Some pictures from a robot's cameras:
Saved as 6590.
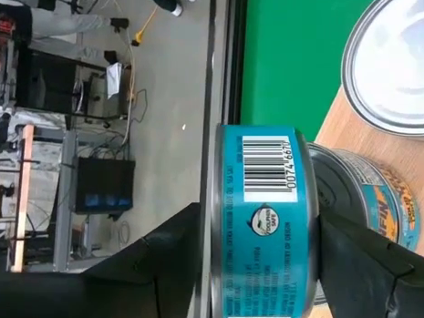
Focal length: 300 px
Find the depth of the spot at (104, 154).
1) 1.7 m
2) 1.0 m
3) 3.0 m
3
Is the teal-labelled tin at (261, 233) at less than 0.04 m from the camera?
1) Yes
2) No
2
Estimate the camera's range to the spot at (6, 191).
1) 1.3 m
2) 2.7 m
2
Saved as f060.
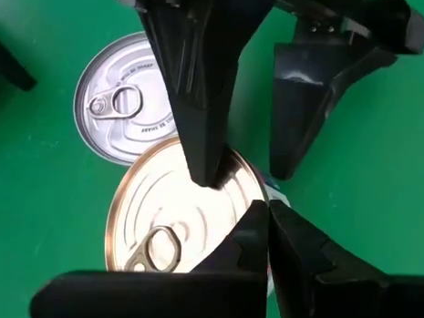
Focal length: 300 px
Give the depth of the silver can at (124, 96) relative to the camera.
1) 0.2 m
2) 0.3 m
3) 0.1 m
1
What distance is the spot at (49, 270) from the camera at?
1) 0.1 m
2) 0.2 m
2
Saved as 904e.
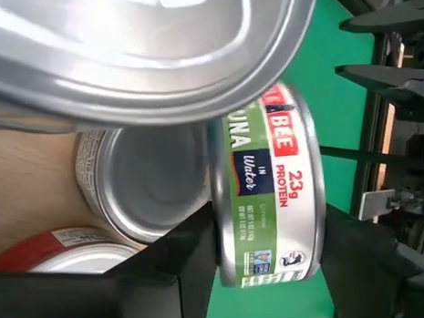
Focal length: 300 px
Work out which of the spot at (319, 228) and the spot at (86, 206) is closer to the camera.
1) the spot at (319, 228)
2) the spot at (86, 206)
1
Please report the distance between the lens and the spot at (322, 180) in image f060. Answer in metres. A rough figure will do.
0.2 m.
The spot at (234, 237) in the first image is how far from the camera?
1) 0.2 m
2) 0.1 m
2
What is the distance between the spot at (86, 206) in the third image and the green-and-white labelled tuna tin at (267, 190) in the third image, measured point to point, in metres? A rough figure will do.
0.1 m.
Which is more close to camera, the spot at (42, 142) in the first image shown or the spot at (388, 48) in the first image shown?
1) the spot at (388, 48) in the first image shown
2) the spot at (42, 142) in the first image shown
1
